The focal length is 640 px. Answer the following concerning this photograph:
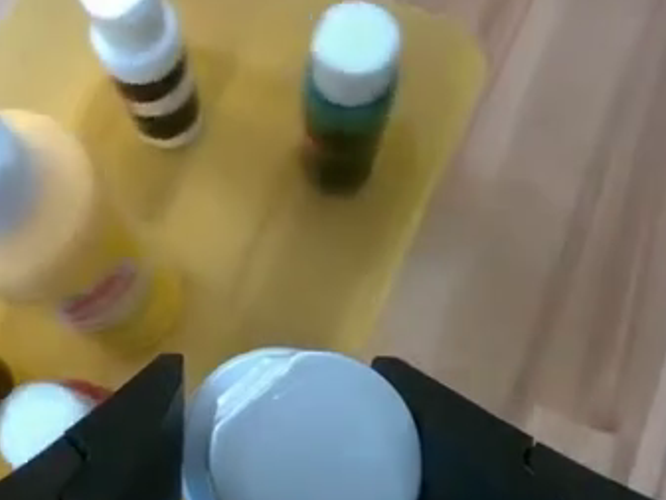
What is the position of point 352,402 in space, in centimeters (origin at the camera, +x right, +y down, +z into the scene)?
(0.2, 1.9, 8.3)

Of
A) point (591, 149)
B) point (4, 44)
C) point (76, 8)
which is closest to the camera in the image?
point (4, 44)

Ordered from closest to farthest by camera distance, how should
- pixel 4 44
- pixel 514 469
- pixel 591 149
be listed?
1. pixel 514 469
2. pixel 4 44
3. pixel 591 149

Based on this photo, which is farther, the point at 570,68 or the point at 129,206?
the point at 570,68

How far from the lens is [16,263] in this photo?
148 mm

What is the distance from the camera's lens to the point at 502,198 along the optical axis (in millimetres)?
308

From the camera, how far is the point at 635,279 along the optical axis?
11.79 inches

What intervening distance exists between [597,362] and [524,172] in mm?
89

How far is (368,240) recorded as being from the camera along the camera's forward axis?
29.8 centimetres

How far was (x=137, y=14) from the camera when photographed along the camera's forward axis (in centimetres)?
21.5

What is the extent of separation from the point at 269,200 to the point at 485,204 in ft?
0.32

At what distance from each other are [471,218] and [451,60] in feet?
0.26

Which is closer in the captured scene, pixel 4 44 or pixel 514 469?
pixel 514 469

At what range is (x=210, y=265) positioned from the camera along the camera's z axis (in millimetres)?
291

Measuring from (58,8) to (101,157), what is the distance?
6.9 cm

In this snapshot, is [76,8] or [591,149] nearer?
[76,8]

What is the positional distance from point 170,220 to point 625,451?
217mm

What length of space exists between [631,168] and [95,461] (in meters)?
0.30

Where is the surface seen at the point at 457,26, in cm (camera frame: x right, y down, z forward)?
(5.8, -10.8, 33.1)

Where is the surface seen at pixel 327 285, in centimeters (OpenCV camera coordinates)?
(-0.4, 1.6, 29.1)

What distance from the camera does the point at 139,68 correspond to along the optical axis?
0.24m

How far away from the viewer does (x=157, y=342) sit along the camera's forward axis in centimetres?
27.4

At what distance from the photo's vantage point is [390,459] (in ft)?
0.27
